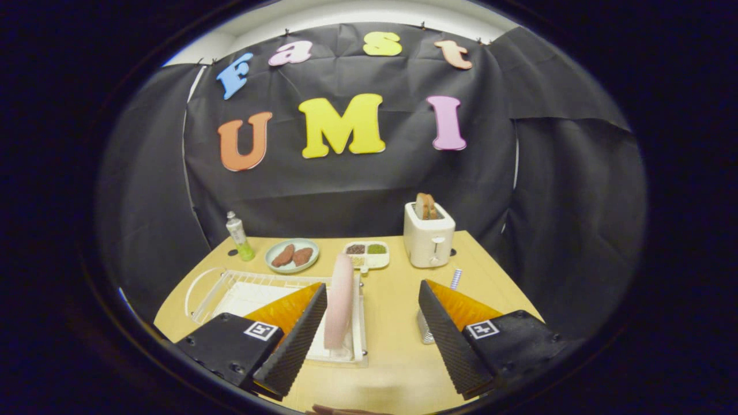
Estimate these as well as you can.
closer to camera: the white toaster near (428,239) or the small metal basket near (425,333)?
a: the small metal basket b: the white toaster

a

Depth estimate for the pale green plate near (292,255), please.
a: 111.4 centimeters b: 206.0 centimeters c: 60.2 centimeters

c

Check whether the small green bottle near (240,236) lies at a greater depth than pixel (498,262).
a: Yes b: No

b

Compute the depth of pixel (268,246) in camera coordinates.
a: 44.3 centimeters b: 111.1 centimeters c: 176.1 centimeters d: 70.1 centimeters

d

Could you estimate how far pixel (243,172) is from the camera?
a: 25.0 centimeters b: 69.4 centimeters c: 41.6 centimeters d: 15.0 centimeters

b

How far does pixel (455,260) lie from the point of view of this shot?
a: 31.4 centimeters b: 58.1 centimeters c: 9.2 centimeters d: 17.0 centimeters

b

